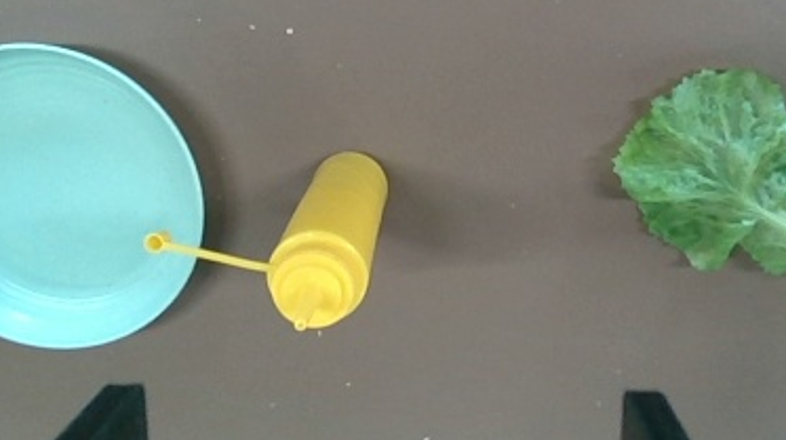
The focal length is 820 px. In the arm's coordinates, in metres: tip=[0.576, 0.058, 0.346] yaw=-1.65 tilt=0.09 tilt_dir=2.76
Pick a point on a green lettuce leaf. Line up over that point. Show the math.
Green lettuce leaf: pixel (709, 161)
Spot straight below the gripper: (437, 96)
Error right in the picture ≈ 0.164 m
Error up in the picture ≈ -0.038 m
Picture right, in the arm's axes = (cos(yaw), sin(yaw)) = (cos(-1.65), sin(-1.65)) = (-0.079, -0.997)
Picture up, in the arm's axes = (-sin(yaw), cos(yaw)) = (0.997, -0.079)
Move = error right × picture right + error up × picture up = 0.164 × (-0.079, -0.997) + (-0.038) × (0.997, -0.079) = (-0.051, -0.161) m
Goal = tip + move = (0.576, 0.058) + (-0.051, -0.161) = (0.525, -0.103) m
Length of the move = √((-0.051)² + (-0.161)²) = 0.169 m
Lined up before moving (within 0.02 m)? 0.169 ≥ 0.02, so no
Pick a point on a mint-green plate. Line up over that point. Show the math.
Mint-green plate: pixel (34, 163)
Spot straight below the gripper: (437, 96)
Error right in the picture ≈ -0.257 m
Error up in the picture ≈ -0.040 m
Picture right, in the arm's axes = (cos(yaw), sin(yaw)) = (cos(-1.65), sin(-1.65)) = (-0.079, -0.997)
Picture up, in the arm's axes = (-sin(yaw), cos(yaw)) = (0.997, -0.079)
Move = error right × picture right + error up × picture up = -0.257 × (-0.079, -0.997) + (-0.040) × (0.997, -0.079) = (-0.020, 0.259) m
Goal = tip + move = (0.576, 0.058) + (-0.020, 0.259) = (0.556, 0.317) m
Length of the move = √((-0.020)² + 0.259²) = 0.260 m
Lined up before moving (within 0.02 m)? 0.260 ≥ 0.02, so no
